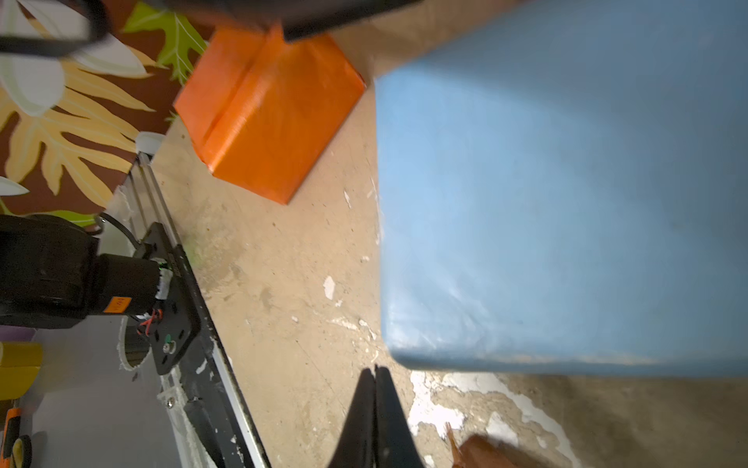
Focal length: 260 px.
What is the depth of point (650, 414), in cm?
11.6
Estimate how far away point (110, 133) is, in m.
0.454
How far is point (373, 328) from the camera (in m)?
0.189
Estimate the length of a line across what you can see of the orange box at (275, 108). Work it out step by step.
Physical size ≈ 14.1 cm
Endpoints: (201, 56), (327, 144)
Apparent size = sqrt((327 - 201)^2 + (144 - 56)^2) = 154 px
